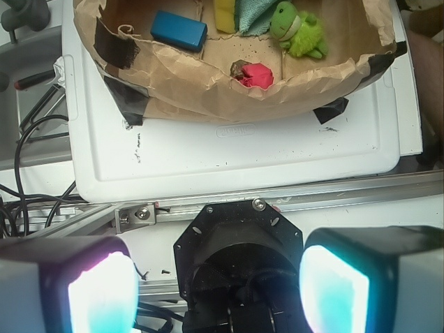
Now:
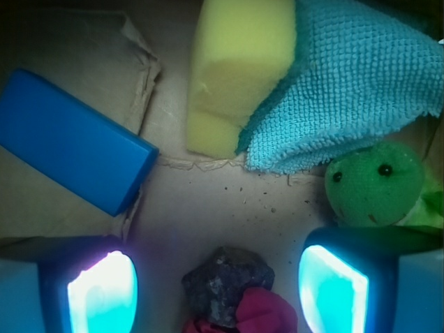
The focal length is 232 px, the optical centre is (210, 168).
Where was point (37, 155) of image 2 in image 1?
[169, 33]
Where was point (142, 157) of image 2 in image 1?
[203, 27]
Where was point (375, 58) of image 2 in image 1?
out of view
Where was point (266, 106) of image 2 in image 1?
[237, 0]
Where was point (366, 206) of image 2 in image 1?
[278, 25]
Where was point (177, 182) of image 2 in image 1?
[215, 45]
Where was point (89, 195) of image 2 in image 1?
[187, 42]
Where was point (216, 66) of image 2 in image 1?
out of view
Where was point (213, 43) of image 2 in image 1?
out of view
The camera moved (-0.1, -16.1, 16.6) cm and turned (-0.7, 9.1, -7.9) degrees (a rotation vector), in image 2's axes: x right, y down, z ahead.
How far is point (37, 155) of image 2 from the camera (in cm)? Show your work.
Match in image 1: (169, 33)
Lens distortion: too large to triangulate
Depth ≈ 8.1 cm
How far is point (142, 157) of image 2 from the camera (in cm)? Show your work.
Match in image 1: (203, 27)
Lens distortion: small
Without the rotation = (203, 27) rotated by (0.7, -9.1, 7.9) degrees = (186, 19)
Disparity in y = 19 - 157 = -138 px
Pixels from centre = 19 - 168 = -149 px
Depth = (focal length · move down - pixels from centre · move ahead) / disparity = (232 · (-16.1) - (-149) · 16.6) / (-138) = (-3735.2 - (-2473.4)) / (-138) = -1261.8 / (-138) = 9.1 cm
